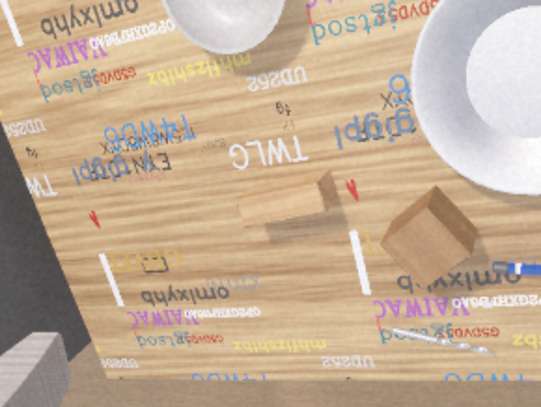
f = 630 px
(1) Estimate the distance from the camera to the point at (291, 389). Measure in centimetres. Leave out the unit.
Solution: 160.4
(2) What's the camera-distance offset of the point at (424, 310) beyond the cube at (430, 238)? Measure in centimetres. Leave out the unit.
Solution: 6.9
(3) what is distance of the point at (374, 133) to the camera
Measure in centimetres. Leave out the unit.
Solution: 42.3
